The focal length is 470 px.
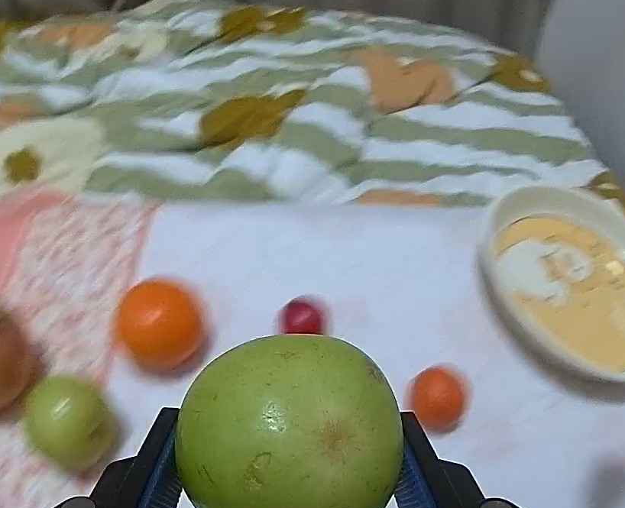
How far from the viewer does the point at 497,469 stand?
251 mm

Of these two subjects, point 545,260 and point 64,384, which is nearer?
point 64,384

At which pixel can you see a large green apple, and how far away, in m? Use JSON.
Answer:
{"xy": [289, 441], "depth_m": 0.081}

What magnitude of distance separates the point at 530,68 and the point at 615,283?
0.947m

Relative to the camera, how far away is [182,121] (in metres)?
0.757

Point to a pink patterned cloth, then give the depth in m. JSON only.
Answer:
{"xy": [49, 247], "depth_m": 0.339}

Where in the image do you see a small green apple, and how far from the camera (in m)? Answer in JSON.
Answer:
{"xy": [68, 419], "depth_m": 0.208}

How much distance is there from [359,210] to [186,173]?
38.3 centimetres

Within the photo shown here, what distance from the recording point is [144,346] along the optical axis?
0.255 metres

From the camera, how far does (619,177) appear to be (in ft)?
3.105

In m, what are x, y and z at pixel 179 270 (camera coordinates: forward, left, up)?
(0.335, 0.097, -0.011)

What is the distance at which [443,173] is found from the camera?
72.1 centimetres

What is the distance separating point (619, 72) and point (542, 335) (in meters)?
0.990

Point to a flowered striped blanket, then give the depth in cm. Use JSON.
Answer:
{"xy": [217, 101], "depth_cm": 81.1}

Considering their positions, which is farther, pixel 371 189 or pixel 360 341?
pixel 371 189

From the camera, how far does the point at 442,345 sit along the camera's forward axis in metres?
0.309

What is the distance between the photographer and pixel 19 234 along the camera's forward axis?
0.344 meters

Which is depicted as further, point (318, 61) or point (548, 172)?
point (318, 61)

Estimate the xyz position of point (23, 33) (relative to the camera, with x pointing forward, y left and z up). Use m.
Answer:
(0.870, 0.667, 0.544)

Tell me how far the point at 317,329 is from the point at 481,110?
0.762 metres

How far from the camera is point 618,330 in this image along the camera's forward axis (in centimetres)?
32.3
